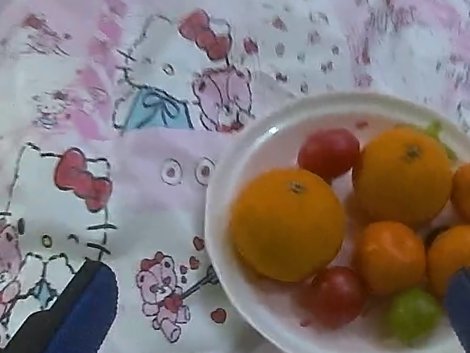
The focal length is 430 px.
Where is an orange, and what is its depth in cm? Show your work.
Pixel: (287, 216)
Edge pixels: (239, 256), (334, 192)
Size in pixels = sqrt((334 - 239)**2 + (256 - 192)**2) = 115 px
Actual size ~ 6.1 cm
Depth = focal length * actual size / size in pixels = 430 * 6.1 / 115 = 22.8 cm
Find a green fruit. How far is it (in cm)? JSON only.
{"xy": [412, 314], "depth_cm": 20.9}
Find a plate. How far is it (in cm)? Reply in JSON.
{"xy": [357, 349], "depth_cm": 21.0}
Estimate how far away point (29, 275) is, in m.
0.22
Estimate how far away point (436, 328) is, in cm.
21.6
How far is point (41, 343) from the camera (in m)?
0.07
